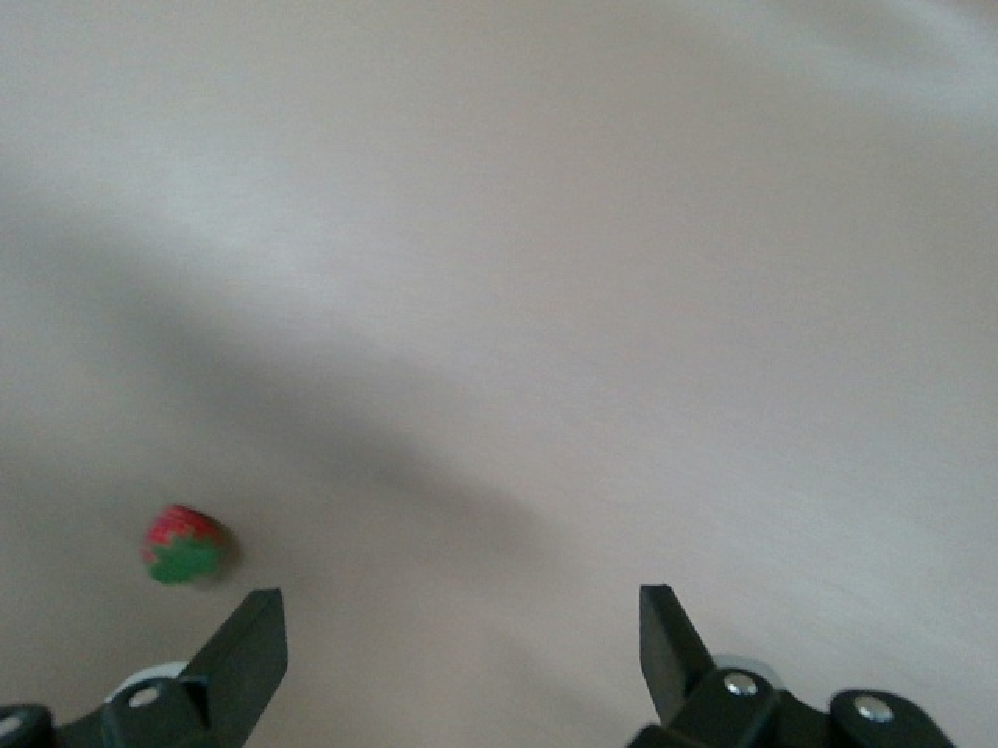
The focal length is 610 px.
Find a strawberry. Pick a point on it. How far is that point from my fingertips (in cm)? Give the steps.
Where the fingertips would meet: at (463, 596), depth ≈ 16.4 cm
Strawberry: at (181, 549), depth ≈ 26.6 cm
Forward = object depth - fingertip depth = 26.6 - 16.4 = 10.2 cm
Right of the fingertips ≈ -13.2 cm
Down from the fingertips ≈ 1.7 cm
Distance = sqrt(forward^2 + right^2 + down^2) = sqrt(10.2^2 + (-13.2)^2 + 1.7^2) = 16.8 cm
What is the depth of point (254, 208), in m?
0.297
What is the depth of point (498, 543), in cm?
27.1
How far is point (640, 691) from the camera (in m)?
0.260
